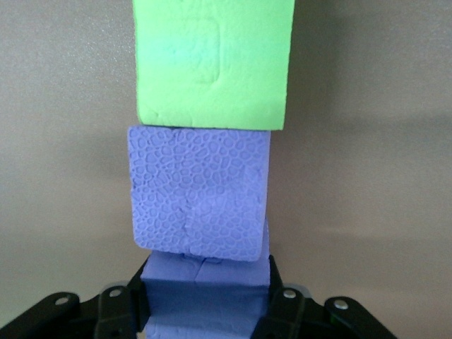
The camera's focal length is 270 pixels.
Width of the purple block near x=198, y=179 please. No need to be exact. -> ~6 centimetres.
In this picture, how far from the camera is the purple block near x=198, y=179? No need to be exact. -> ~11 centimetres.
Estimate the distance between the camera and the green block near x=212, y=56. No need to be exact. -> ~10 centimetres.
Report the point-to-point distance between the green block near x=212, y=56 and the purple block near x=198, y=179. No need to be exact. -> ~5 centimetres.
